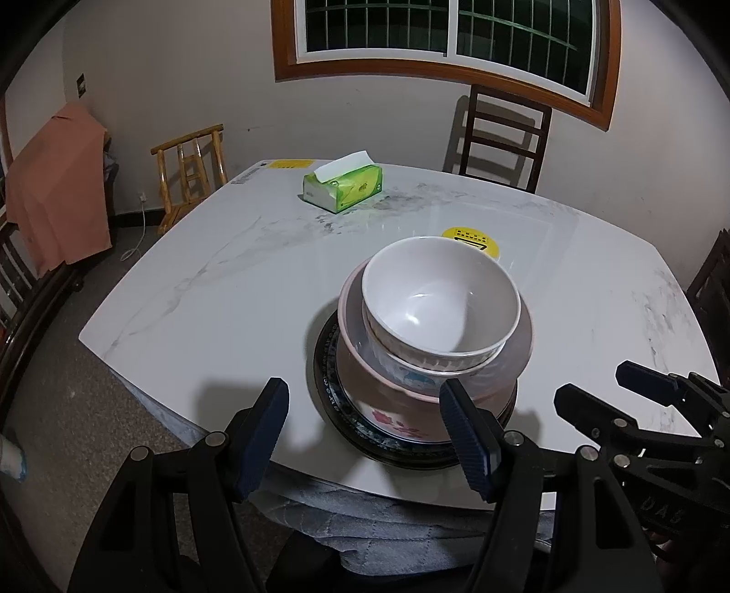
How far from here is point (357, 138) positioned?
1097mm

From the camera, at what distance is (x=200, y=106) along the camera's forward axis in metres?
1.019

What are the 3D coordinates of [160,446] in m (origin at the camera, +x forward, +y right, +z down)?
(0.718, -0.723, 0.485)

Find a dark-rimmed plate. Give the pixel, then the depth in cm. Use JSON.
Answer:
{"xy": [326, 365], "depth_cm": 25.1}

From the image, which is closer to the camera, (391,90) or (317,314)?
(317,314)

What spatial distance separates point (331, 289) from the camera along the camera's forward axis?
1.172ft

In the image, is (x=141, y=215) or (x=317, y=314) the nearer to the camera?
(x=317, y=314)

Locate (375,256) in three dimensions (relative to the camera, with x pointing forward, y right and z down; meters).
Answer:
(0.204, 0.009, -0.040)

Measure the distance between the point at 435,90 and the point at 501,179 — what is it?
0.506 m

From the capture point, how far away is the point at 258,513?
2.046ft

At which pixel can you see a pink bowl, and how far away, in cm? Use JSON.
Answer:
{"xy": [370, 367], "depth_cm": 17.0}

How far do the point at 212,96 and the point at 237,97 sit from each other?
0.563ft

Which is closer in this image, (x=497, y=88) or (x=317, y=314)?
(x=317, y=314)

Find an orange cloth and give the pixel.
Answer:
(54, 182)

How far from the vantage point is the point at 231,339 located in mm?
304

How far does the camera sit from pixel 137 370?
26.8 cm

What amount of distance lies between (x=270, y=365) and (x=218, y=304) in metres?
0.131

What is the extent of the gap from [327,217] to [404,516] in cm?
46.0

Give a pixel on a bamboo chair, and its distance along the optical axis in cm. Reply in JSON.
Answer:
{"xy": [191, 168], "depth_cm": 117.1}

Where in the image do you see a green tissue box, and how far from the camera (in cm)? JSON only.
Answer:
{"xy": [342, 189], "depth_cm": 46.3}

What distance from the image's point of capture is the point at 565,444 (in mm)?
211

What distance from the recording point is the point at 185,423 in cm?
23.9

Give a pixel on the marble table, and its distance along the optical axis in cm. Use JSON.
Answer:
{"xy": [219, 292], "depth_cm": 35.7}
